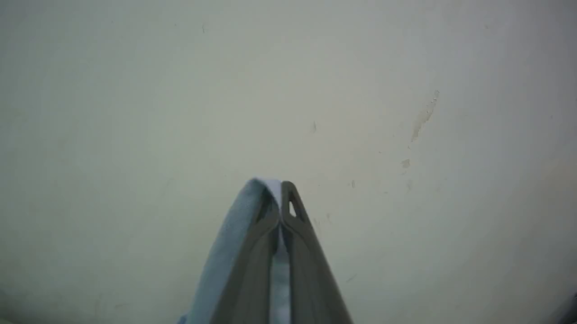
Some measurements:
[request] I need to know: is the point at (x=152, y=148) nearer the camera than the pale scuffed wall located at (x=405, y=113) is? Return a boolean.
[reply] True
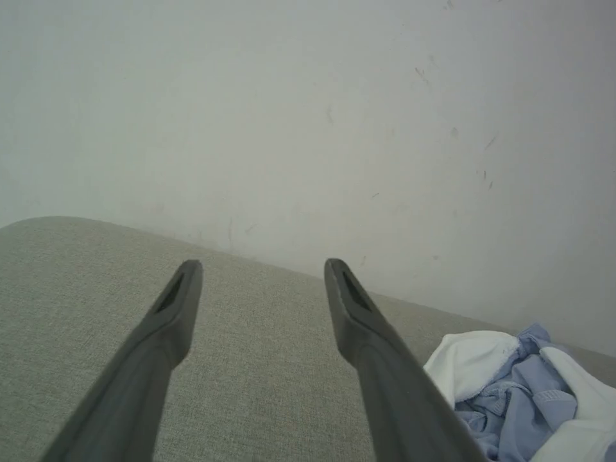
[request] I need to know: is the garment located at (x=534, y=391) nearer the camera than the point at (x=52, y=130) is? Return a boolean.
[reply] True
